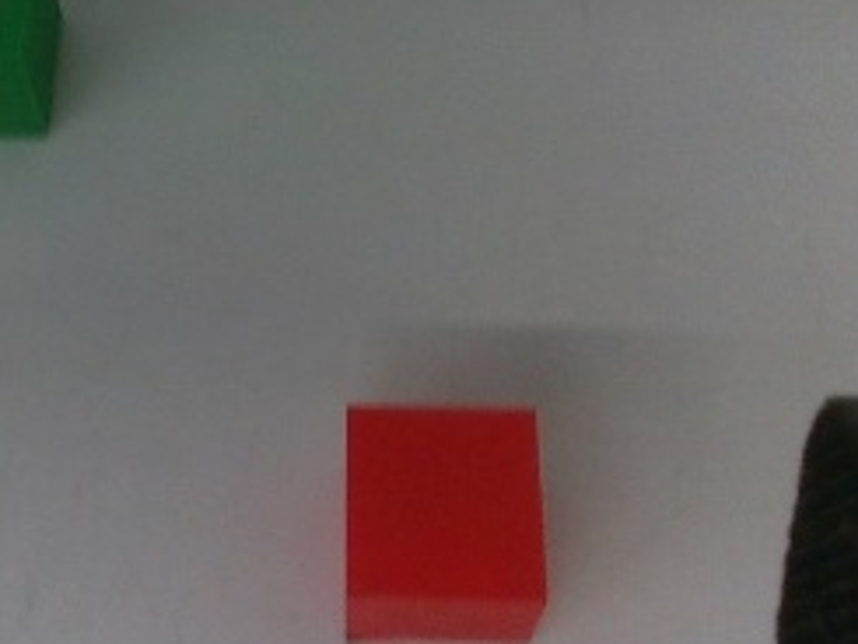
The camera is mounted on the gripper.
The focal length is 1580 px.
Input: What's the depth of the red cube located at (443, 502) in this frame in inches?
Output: 15.9 inches
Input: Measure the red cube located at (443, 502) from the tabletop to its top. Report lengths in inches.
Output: 1.7 inches
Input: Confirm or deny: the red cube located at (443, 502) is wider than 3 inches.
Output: no
